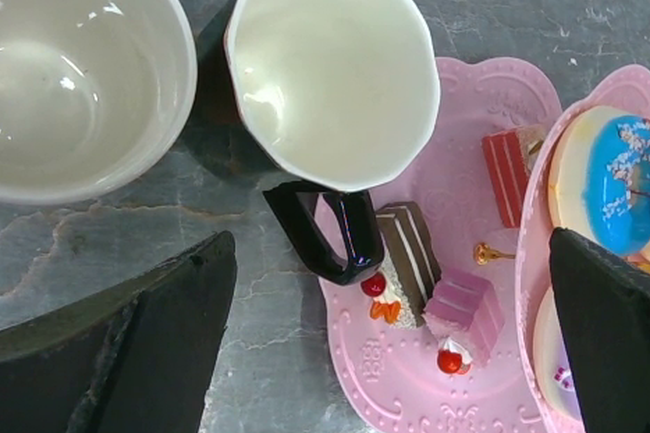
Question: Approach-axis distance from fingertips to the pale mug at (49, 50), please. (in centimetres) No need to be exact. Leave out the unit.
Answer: 10

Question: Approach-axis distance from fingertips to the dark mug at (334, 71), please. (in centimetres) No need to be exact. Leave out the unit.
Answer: 11

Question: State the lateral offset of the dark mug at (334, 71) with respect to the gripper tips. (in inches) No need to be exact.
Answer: 1 left

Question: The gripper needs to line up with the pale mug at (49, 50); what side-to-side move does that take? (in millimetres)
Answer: 143 left

